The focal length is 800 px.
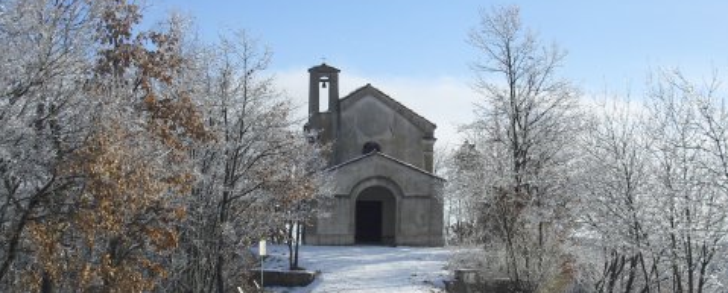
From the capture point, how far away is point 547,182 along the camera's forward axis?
27.6 metres

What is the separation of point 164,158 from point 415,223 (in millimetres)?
21359

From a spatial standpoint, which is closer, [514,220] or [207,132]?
[207,132]

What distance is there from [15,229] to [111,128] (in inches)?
74.6

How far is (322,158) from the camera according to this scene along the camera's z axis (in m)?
35.8

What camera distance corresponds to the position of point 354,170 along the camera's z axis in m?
34.7

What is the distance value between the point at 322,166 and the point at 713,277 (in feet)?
75.1

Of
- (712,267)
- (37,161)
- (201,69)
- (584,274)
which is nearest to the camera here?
(37,161)

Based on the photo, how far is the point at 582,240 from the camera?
854 inches

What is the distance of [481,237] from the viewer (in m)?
30.1

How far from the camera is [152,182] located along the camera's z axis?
41.1 feet

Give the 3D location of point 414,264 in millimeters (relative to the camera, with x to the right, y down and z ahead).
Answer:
(1849, 4362, 29307)

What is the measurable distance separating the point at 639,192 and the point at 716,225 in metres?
3.00

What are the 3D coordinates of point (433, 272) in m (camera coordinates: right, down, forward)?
(2.46, 4.44, 27.98)

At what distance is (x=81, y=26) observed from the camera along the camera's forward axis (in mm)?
13070

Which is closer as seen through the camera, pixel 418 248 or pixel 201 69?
pixel 201 69

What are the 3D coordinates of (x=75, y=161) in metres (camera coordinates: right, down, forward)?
(-4.00, 0.21, 11.29)

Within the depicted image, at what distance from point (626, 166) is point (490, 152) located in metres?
13.6

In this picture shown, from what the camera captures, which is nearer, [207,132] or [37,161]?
[37,161]

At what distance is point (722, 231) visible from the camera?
13.7 metres

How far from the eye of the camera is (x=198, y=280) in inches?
718

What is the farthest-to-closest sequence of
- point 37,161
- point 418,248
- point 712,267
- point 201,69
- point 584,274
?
1. point 418,248
2. point 584,274
3. point 201,69
4. point 712,267
5. point 37,161

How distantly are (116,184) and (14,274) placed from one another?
9.63 feet
